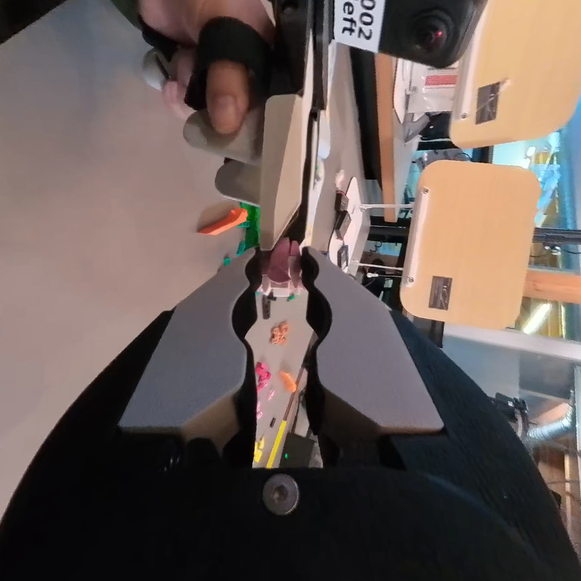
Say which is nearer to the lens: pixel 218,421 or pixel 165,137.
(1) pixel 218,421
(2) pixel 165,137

1

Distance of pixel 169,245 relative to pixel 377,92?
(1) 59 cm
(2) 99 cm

1

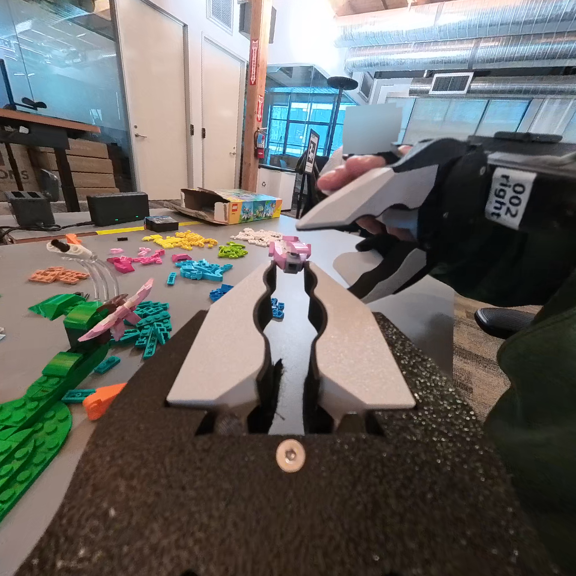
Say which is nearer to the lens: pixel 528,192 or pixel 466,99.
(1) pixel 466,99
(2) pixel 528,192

2

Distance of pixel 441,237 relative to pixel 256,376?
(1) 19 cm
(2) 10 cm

1

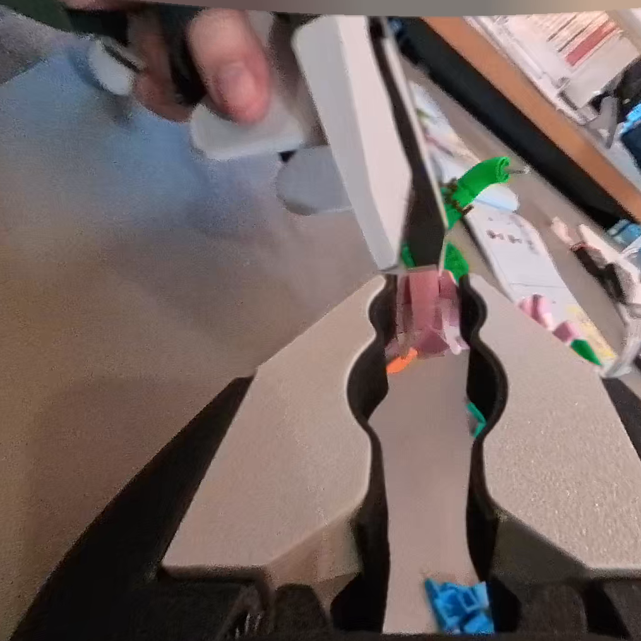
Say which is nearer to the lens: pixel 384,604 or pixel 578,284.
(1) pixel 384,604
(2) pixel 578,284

1

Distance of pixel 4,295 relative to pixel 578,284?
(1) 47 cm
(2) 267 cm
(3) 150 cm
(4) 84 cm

1

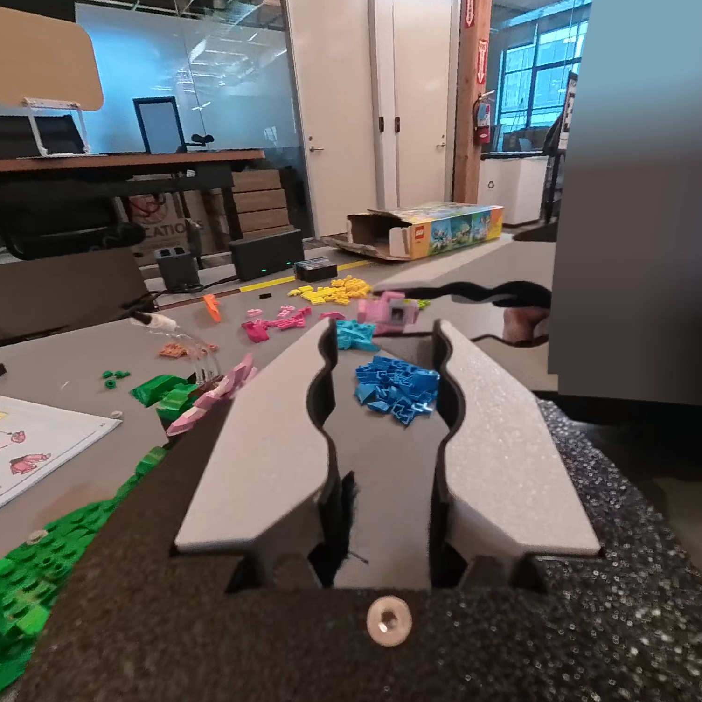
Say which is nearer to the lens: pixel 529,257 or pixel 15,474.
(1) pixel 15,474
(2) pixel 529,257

2

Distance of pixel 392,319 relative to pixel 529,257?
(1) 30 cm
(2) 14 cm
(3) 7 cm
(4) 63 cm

3

